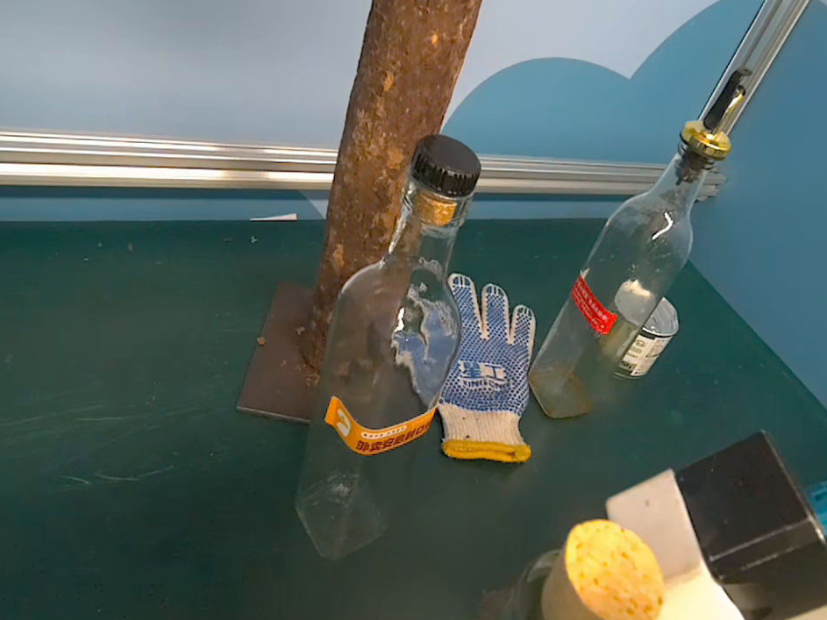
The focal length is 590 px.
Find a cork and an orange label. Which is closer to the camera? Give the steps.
Cork: at (603, 589), depth ≈ 13.7 cm
Orange label: at (364, 439), depth ≈ 30.7 cm
Compare the depths: 13.7 < 30.7
Answer: cork
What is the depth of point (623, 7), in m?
0.645
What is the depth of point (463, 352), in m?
0.536
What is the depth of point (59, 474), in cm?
36.1
